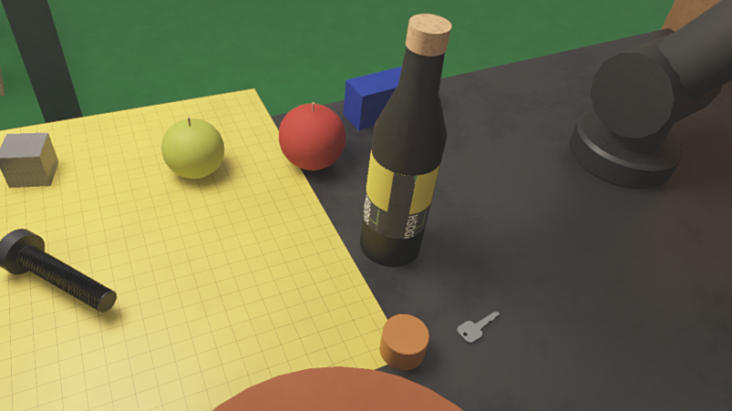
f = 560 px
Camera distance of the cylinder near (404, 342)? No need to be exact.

~45 cm.

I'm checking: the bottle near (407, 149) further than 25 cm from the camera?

Yes.

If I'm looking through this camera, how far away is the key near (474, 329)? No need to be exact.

~49 cm.

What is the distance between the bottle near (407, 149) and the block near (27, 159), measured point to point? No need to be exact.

~38 cm.

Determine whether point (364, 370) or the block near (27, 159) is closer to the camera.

Point (364, 370).

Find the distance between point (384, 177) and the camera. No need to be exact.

~46 cm.

